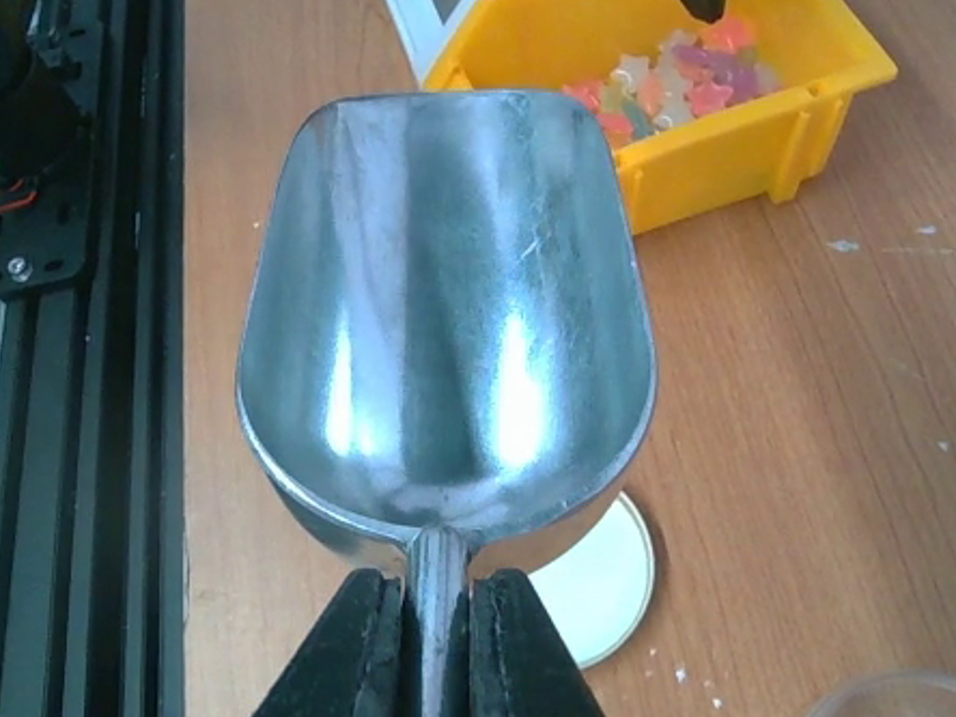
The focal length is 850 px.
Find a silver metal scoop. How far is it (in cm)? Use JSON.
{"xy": [446, 354], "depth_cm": 11.8}
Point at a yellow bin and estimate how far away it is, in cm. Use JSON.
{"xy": [547, 29], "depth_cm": 41.4}
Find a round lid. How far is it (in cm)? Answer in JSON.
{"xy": [595, 588], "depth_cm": 33.6}
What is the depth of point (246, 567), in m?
0.364
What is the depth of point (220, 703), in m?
0.339
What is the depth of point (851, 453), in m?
0.348
